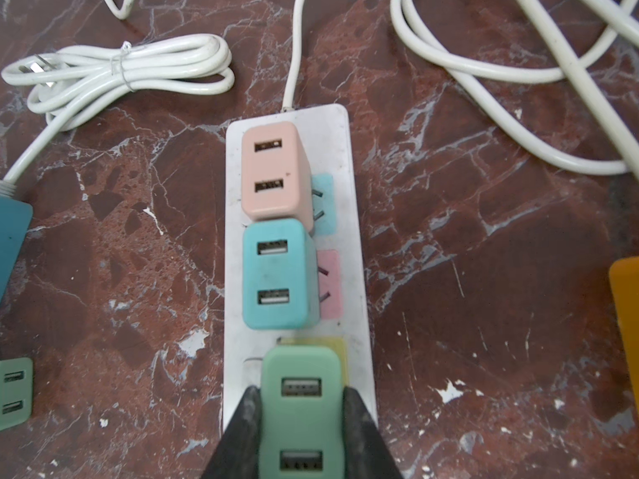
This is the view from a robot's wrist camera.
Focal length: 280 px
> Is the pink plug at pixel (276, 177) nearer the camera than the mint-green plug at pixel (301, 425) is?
no
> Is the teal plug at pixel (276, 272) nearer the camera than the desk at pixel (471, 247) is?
yes
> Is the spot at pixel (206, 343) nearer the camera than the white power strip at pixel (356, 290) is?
no
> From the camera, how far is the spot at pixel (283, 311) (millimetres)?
105 mm
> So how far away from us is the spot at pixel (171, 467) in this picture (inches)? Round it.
7 in
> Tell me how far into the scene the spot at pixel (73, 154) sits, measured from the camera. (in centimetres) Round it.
23 cm
